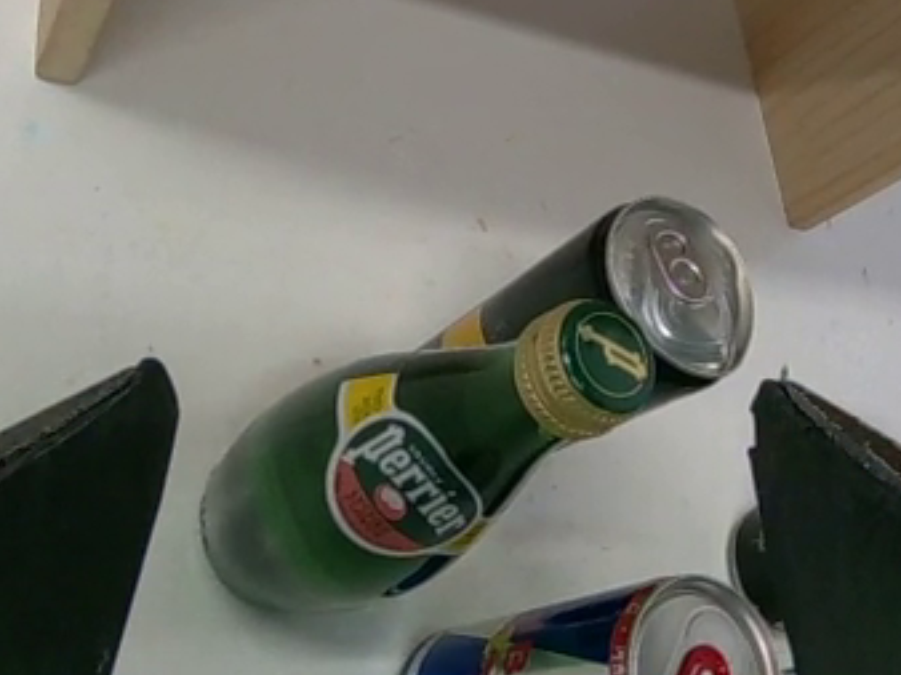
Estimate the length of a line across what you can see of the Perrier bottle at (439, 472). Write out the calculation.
Real span: about 5.3 cm
Edges: (377, 358), (475, 538)
Span in the image = sqrt((475 - 377)^2 + (538 - 358)^2) = 205 px
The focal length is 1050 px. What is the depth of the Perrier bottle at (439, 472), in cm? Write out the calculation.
Depth = focal length * real span / span in the image = 1050 * 5.3 / 205 = 27.1 cm
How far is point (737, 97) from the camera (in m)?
0.593
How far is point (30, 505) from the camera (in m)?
0.107
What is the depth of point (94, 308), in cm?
35.3
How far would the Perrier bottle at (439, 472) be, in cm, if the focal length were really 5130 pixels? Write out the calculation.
Depth = focal length * real span / span in the image = 5130 * 5.3 / 205 = 132.6 cm
